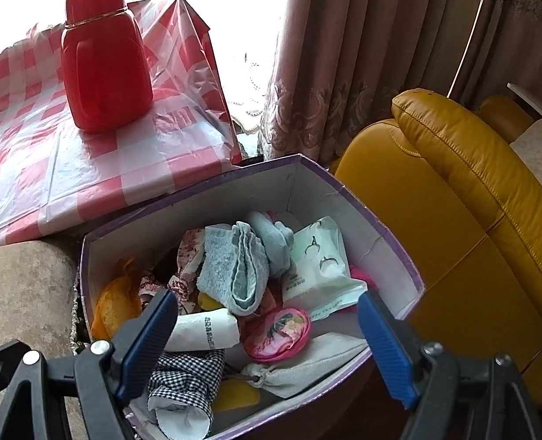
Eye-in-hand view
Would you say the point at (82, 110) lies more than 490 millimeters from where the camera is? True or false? false
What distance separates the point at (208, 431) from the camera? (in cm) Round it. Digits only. 17
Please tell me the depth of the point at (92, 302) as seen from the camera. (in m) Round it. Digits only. 0.21
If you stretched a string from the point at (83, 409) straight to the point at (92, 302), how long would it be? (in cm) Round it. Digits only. 22
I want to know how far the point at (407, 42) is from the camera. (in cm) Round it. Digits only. 74
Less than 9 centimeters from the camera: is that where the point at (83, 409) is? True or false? true
